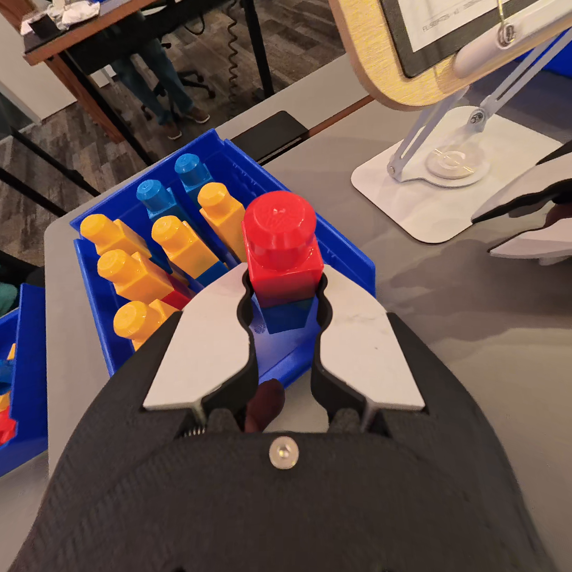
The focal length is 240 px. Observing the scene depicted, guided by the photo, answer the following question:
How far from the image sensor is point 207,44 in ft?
8.978

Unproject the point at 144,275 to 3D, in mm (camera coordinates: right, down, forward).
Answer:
(-123, -9, 208)

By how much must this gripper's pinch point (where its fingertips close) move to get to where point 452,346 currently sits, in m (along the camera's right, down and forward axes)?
(0.164, 0.070, 0.094)

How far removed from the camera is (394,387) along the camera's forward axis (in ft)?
0.215

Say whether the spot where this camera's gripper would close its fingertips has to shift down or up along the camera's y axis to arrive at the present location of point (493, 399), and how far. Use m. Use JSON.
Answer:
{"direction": "down", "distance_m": 0.111}

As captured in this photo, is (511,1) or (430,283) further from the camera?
(430,283)

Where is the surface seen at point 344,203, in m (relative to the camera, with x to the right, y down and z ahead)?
(0.083, -0.117, 0.341)

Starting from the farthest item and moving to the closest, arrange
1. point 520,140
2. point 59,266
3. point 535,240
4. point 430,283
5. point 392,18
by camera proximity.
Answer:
point 59,266 > point 520,140 > point 430,283 > point 535,240 > point 392,18

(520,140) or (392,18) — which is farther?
(520,140)

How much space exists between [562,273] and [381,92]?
25.9 cm

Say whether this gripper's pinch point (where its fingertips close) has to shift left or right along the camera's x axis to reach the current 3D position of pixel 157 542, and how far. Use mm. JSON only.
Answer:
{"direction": "left", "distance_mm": 20}

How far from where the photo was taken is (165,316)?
185 mm

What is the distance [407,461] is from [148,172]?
0.365 meters

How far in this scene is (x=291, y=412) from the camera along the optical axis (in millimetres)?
242

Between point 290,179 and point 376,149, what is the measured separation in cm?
13.9

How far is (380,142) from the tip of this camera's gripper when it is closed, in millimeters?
350

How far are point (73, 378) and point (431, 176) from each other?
0.540 meters

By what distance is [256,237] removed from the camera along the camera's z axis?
3.39 inches

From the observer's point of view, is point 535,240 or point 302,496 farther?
point 535,240

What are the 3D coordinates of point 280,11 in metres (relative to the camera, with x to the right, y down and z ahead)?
(-0.066, -3.104, 2.711)

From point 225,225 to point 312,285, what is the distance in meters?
0.139

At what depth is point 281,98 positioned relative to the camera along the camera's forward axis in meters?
0.491

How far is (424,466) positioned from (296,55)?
9.913ft

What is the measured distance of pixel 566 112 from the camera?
12.81 inches

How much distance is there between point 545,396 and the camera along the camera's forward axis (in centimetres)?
20.5

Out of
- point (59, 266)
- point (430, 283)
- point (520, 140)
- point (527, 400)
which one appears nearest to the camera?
point (527, 400)

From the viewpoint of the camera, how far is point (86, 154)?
2218 mm
